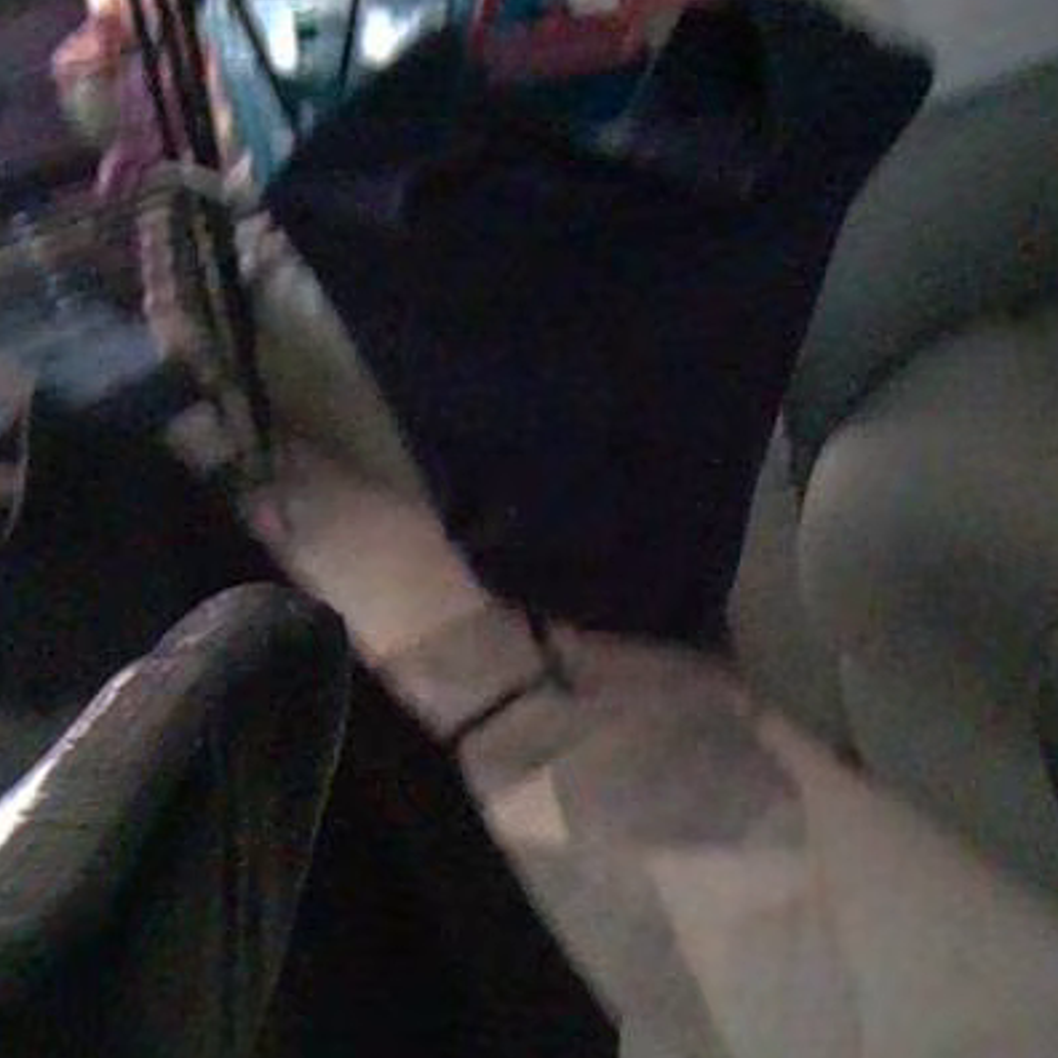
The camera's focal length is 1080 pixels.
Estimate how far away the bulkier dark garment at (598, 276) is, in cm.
54.9
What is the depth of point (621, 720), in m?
1.07
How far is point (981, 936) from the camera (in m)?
0.85
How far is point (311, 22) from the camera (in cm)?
102.1
